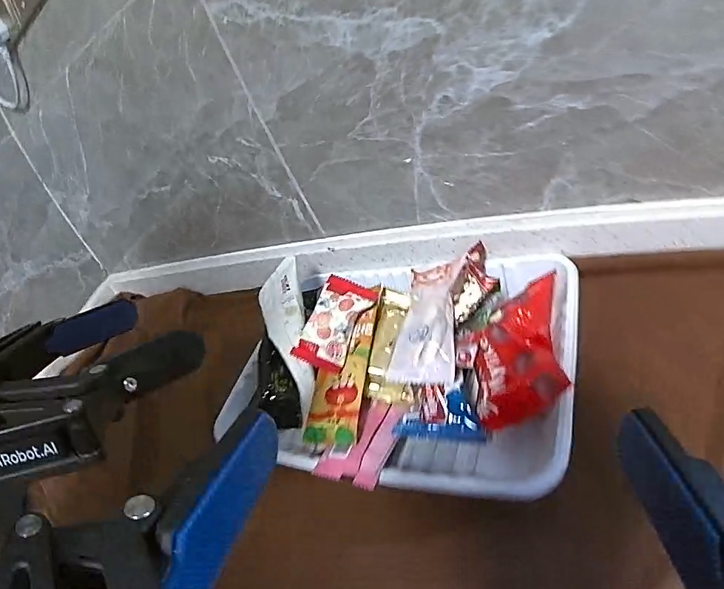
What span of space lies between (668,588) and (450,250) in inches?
12.00

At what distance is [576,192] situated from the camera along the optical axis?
0.312 metres

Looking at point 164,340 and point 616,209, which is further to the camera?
point 616,209

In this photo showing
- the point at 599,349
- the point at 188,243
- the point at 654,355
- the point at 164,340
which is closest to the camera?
the point at 164,340

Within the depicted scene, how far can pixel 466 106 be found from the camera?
0.970 ft

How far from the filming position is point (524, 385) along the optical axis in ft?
0.836

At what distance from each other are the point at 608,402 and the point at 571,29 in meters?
0.246

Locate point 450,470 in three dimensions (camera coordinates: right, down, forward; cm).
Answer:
(5.4, 11.6, 27.8)

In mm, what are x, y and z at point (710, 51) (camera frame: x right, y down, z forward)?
(213, -158, 193)

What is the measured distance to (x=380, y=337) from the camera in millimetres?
327

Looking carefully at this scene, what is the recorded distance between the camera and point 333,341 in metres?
0.328

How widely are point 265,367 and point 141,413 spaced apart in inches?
8.16

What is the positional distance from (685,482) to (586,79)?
26.9cm

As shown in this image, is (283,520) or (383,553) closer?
(383,553)

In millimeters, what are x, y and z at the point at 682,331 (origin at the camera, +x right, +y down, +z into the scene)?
(226, 28, 262)

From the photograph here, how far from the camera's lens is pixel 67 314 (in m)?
0.603

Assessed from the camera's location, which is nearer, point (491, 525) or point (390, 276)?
point (491, 525)

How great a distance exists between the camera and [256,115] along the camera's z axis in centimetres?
36.0

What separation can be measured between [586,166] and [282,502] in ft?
1.112

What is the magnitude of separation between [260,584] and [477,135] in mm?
363

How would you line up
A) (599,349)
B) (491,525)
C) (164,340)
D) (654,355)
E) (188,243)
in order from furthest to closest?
(188,243), (599,349), (654,355), (491,525), (164,340)

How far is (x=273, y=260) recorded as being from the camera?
0.473 metres

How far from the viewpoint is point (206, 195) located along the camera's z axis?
17.83 inches
